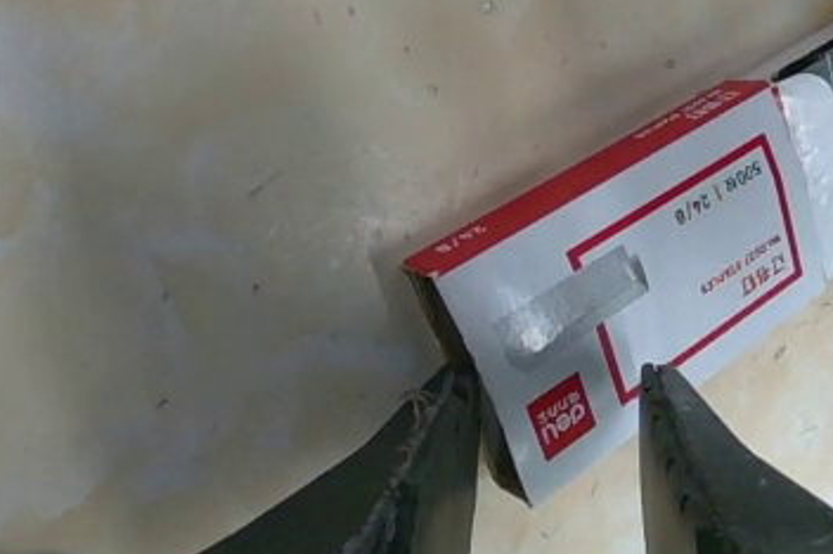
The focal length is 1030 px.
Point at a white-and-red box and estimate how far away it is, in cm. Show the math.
Pixel: (685, 197)
Endpoints: (578, 165), (697, 380)
Span in pixels = √((697 - 578)² + (380 - 165)²) = 246 px
True span ≈ 3.9 cm
Depth = focal length × true span / span in pixels = 1030 × 3.9 / 246 = 16.3 cm
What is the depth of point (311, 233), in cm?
13.6
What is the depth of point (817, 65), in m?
0.174
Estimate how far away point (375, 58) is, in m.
0.138
